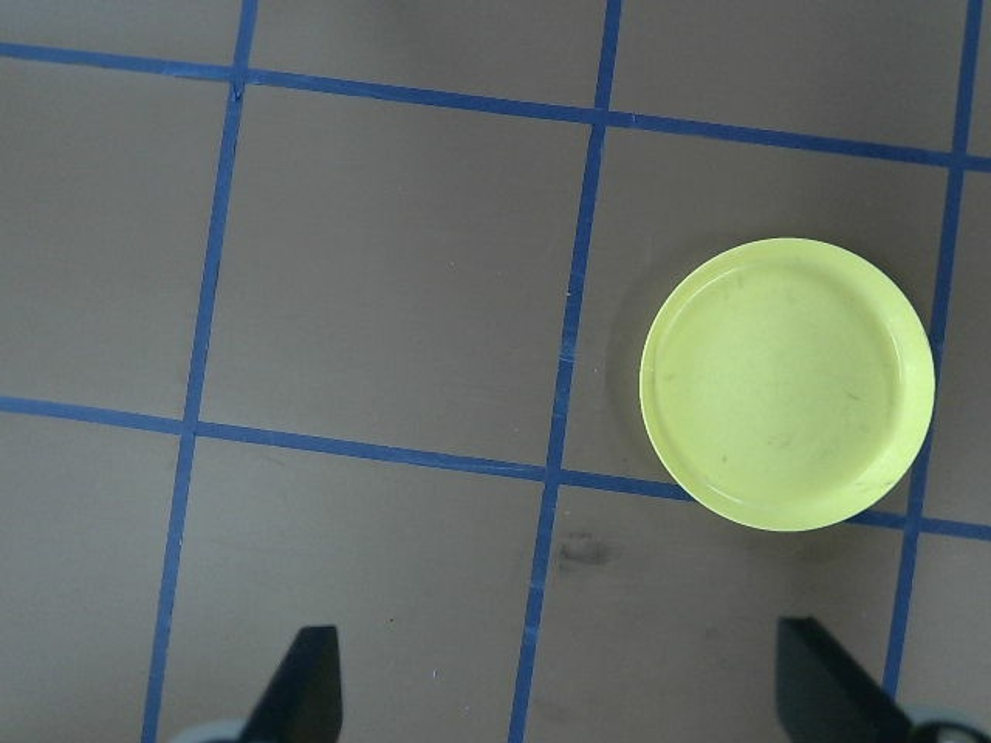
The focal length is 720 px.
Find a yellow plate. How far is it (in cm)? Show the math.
Location: (790, 383)
Opposite edges: (638, 385), (934, 385)
Span in pixels = 934 - 638 = 296 px
Real span ≈ 18.6 cm
Distance from the camera = focal length · real span / span in pixels = 720 · 18.6 / 296 = 45.2 cm
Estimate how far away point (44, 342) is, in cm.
48.0
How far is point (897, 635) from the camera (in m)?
0.467
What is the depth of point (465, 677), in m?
0.474
